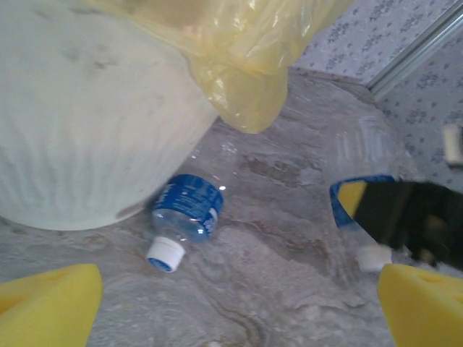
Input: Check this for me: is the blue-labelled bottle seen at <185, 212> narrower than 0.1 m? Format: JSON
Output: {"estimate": true}
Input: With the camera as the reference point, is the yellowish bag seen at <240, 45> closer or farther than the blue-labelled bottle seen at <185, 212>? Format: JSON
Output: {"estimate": "closer"}
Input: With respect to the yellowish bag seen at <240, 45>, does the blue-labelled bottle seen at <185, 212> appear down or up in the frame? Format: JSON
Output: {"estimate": "down"}
